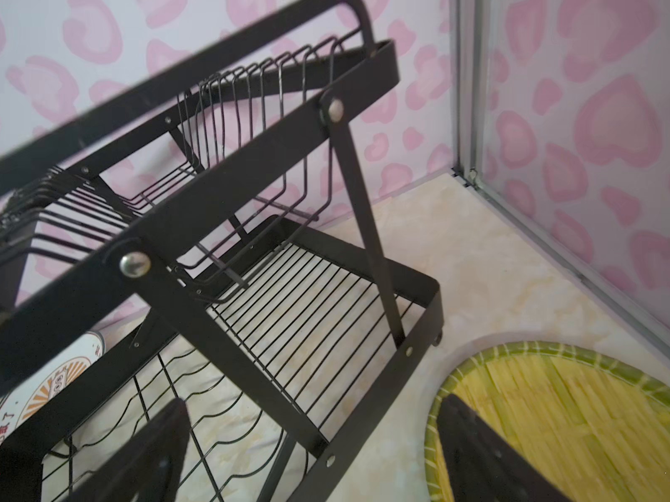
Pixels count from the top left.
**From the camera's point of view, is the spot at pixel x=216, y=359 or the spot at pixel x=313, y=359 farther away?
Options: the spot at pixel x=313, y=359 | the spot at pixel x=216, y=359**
the spot at pixel x=313, y=359

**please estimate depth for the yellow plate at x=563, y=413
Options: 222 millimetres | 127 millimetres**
222 millimetres

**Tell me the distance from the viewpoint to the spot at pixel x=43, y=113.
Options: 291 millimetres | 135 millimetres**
291 millimetres

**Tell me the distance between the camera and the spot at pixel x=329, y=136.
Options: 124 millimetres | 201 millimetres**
124 millimetres

